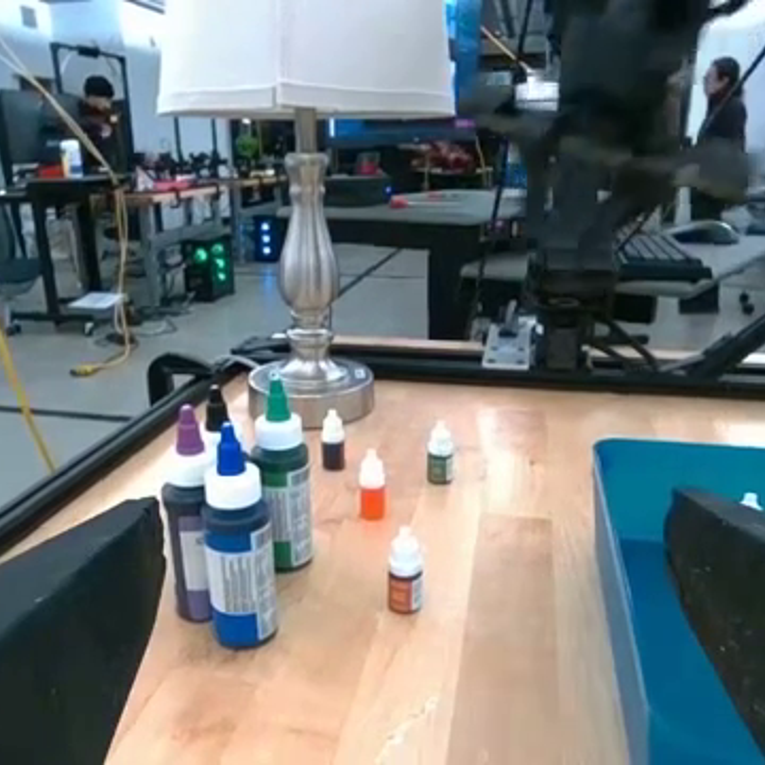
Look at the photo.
Operator: To put the lamp at the image centre by sliding the object itself, should it move right or left?
A: left
B: right
Robot: B
Operator: Which direction of camera yaw, right or left, would bring the lamp closer to the middle of the image?
A: right
B: left
Robot: B
